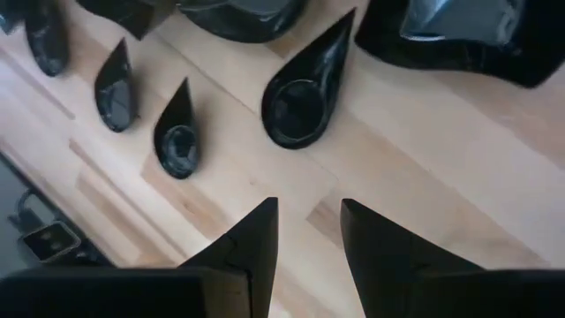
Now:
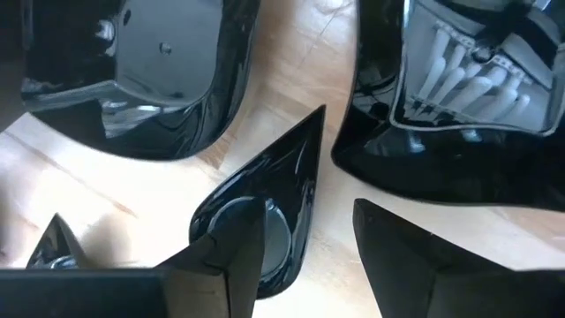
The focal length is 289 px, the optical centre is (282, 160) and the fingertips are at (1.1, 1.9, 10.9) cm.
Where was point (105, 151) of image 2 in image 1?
[218, 36]
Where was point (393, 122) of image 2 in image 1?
[401, 35]
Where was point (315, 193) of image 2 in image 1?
[344, 77]
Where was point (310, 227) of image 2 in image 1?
[338, 101]
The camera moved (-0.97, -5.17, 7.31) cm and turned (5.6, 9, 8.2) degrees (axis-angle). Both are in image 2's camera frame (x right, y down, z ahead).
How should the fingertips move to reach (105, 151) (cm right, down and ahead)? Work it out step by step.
Same point in image 1: (218, 36)
Lens distortion: small
Without the rotation = (218, 36) rotated by (-5.6, -9, -8.2) degrees = (156, 76)
Shift in y = 76 - 151 = -75 px
Pixels from centre = 76 - 160 = -84 px
Depth = (focal length × move down - pixels from centre × move ahead) / shift = (289 × (-5.17) - (-84) × 7.31) / (-75) = (-1494.13 - (-614.04)) / (-75) = -880.09 / (-75) = 11.7 cm
Right of the camera = (x - centre x) × depth / focal length = (105 - 282) × 11.7 / 289 = -7.2 cm
Down from the camera = (y - centre y) × depth / focal length = (151 - 160) × 11.7 / 289 = -0.4 cm
From the fingertips = (right, down, depth) - fingertips = (-7.2, -0.4, 11.7) - (1.1, 1.9, 10.9) = (-8.3, -2.3, 0.8) cm
If I closed now, would that point be between the fingertips? no
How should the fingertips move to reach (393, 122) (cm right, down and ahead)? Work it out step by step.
Same point in image 1: (401, 35)
Lens distortion: small
Without the rotation = (401, 35) rotated by (-5.6, -9, -8.2) degrees = (332, 61)
Shift in x = 332 - 393 = -61 px
Pixels from centre = 332 - 282 = 50 px
Depth = (focal length × move right - pixels from centre × move ahead) / shift = (289 × (-0.97) - 50 × 7.31) / (-61) = (-280.33 - 365.5) / (-61) = -645.83 / (-61) = 10.6 cm
Right of the camera = (x - centre x) × depth / focal length = (393 - 282) × 10.6 / 289 = 4.1 cm
Down from the camera = (y - centre y) × depth / focal length = (122 - 160) × 10.6 / 289 = -1.4 cm
From the fingertips = (right, down, depth) - fingertips = (4.1, -1.4, 10.6) - (1.1, 1.9, 10.9) = (3.0, -3.3, -0.3) cm
If I closed now, would that point be between the fingertips? no
